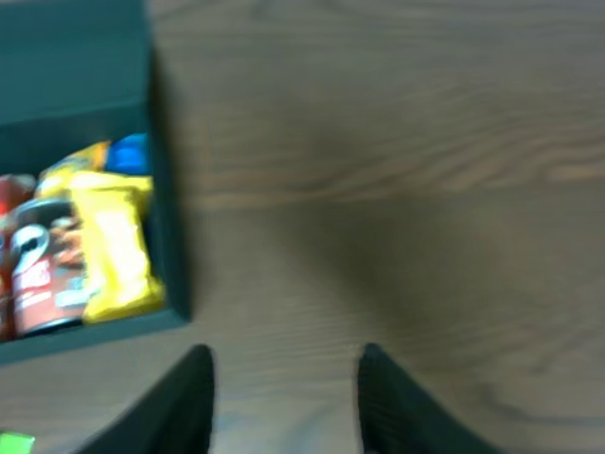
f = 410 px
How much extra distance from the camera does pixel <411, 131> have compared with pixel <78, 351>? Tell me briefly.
Behind pixel <78, 351>, at a greater camera distance, sits pixel <411, 131>, by 4.2 in.
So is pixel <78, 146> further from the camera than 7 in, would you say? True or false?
true
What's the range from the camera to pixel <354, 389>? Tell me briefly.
From the lens, pixel <354, 389> is about 13.6 in away.
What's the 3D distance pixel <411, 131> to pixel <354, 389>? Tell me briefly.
The distance from pixel <411, 131> to pixel <354, 389> is 10.5 in.
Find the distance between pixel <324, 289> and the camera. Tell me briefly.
Along the camera's viewing axis, pixel <324, 289> is 14.7 in out.
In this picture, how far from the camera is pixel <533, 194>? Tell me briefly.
Seen from the camera, pixel <533, 194> lies at a depth of 16.8 in.
